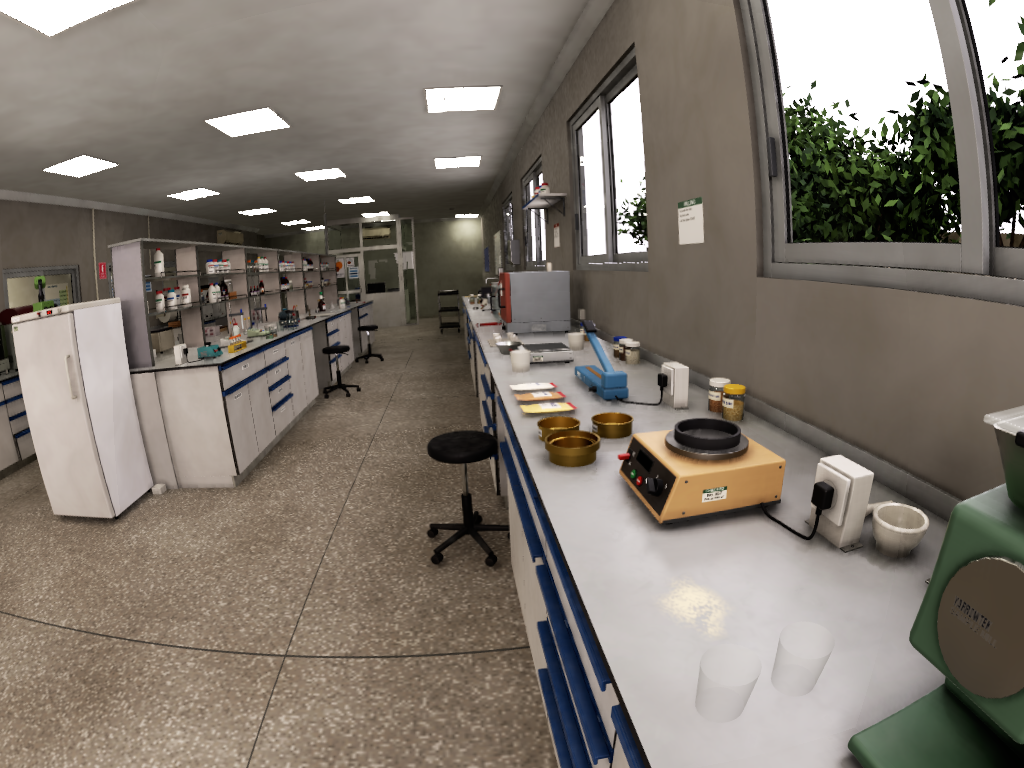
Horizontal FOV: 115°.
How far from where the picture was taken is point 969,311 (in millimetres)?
650

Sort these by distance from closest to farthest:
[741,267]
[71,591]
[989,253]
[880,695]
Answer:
[880,695] < [989,253] < [741,267] < [71,591]

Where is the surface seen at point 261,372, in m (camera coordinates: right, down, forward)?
(-1.953, -0.090, 3.636)

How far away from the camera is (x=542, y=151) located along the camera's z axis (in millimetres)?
4455

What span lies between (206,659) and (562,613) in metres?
1.535

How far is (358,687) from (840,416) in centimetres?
169.6

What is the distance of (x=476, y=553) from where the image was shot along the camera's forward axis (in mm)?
2373

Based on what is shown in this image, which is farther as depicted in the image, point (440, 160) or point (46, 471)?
point (440, 160)

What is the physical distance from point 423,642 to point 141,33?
133.57 inches

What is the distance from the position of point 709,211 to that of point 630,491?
3.696ft

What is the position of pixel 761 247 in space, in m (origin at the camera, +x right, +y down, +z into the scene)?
(0.752, -0.412, 1.369)

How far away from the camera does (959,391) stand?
68.8 centimetres

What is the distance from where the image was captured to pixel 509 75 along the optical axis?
3.483m

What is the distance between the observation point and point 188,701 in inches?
50.61

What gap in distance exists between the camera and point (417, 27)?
2.539 meters

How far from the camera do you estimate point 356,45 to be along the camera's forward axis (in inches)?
105.47

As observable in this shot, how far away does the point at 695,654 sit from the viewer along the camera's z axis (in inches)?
20.92

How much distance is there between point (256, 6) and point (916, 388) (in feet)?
10.410

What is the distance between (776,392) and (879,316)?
1.541ft

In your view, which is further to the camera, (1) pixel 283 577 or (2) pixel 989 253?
(1) pixel 283 577

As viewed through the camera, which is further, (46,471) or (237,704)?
(46,471)

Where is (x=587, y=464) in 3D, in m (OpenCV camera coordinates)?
(0.174, 0.186, 1.155)

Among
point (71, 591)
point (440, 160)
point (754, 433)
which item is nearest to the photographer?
point (754, 433)
